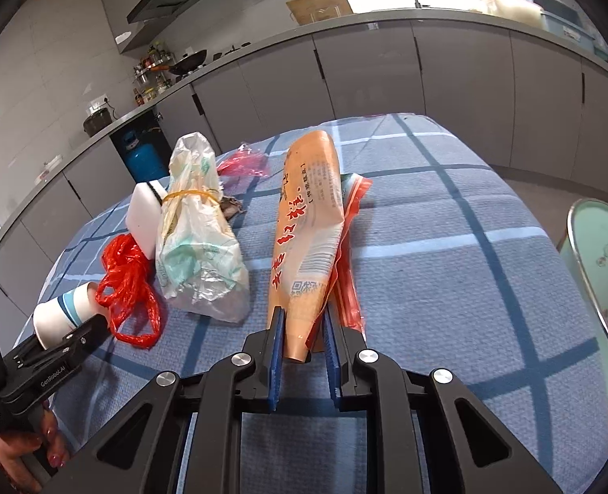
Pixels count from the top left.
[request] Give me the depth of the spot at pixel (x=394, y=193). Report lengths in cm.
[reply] Estimated at 21.2 cm.
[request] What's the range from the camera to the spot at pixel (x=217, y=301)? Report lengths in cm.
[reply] Depth: 14.8 cm.
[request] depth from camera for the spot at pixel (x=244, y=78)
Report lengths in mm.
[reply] Its depth is about 1052 mm.
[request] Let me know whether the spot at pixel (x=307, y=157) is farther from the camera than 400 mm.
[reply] No
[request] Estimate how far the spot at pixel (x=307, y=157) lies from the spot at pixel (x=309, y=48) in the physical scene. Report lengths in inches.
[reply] Best guess: 41.3 in.
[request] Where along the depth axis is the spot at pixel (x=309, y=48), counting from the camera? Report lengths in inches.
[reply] That's 32.9 in.
